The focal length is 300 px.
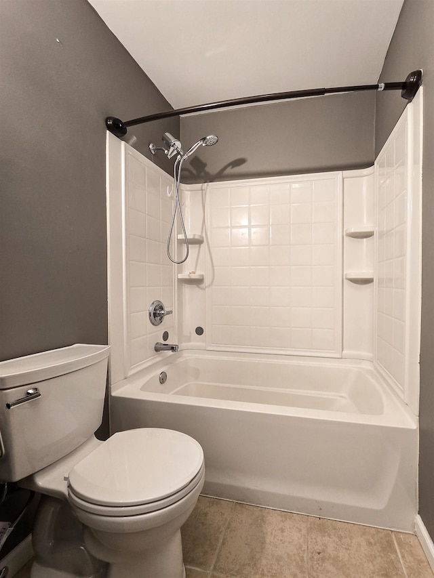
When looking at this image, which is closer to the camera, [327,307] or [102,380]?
[102,380]

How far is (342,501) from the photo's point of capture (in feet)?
4.41

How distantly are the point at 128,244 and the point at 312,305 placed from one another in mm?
1346

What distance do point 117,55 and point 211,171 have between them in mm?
957

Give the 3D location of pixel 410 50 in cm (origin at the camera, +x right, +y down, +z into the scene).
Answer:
(88, -109, 136)

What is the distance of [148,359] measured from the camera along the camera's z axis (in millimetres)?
1905

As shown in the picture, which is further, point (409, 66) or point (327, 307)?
point (327, 307)

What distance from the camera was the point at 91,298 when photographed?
4.80 ft

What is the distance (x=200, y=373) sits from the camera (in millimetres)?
2301

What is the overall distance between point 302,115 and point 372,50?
549mm

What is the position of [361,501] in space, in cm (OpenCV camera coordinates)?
(64, 94, 132)

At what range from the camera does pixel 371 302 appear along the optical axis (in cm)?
207

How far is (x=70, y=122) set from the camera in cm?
133

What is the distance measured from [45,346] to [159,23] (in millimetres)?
1679

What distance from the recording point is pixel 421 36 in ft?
4.07

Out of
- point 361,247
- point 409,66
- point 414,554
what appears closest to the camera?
point 414,554

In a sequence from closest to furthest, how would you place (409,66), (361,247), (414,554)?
(414,554)
(409,66)
(361,247)

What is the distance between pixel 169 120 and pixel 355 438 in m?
2.34

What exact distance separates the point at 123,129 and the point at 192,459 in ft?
5.27

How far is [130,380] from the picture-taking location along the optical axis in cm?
172

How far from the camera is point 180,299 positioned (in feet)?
7.81

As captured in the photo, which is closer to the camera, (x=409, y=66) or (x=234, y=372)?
(x=409, y=66)

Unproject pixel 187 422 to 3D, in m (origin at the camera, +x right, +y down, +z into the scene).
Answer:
(-0.15, 0.66, 1.47)
